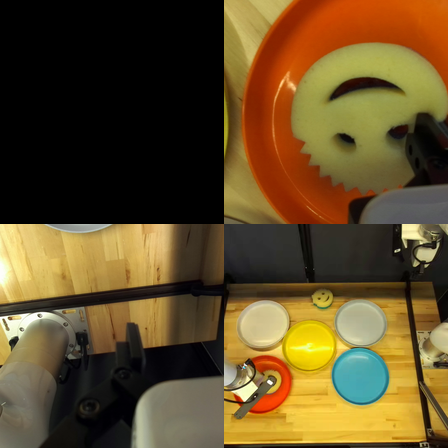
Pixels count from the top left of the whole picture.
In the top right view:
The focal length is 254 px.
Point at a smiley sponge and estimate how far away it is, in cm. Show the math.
Location: (368, 111)
Edge pixels: (330, 176), (402, 46)
Size in the image = sqrt((402 - 330)^2 + (176 - 46)^2) = 149 px
Real size: about 10.1 cm
Depth = focal length * real size / size in the image = 254 * 10.1 / 149 = 17.2 cm
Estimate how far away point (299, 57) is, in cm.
19.5
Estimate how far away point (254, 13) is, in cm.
19.0
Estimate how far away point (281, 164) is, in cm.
23.1
